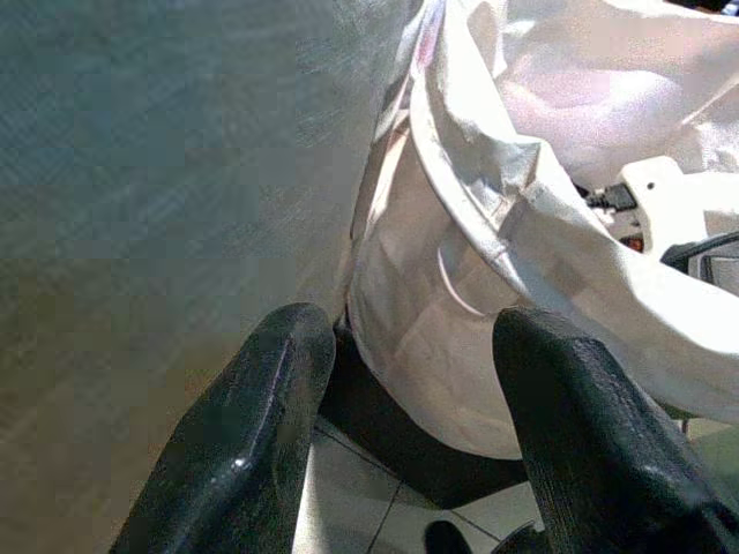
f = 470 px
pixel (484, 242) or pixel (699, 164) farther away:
pixel (699, 164)
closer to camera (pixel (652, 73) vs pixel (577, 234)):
pixel (577, 234)
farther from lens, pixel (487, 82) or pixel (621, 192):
pixel (621, 192)
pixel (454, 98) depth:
12 inches
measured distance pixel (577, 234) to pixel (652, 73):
12 inches
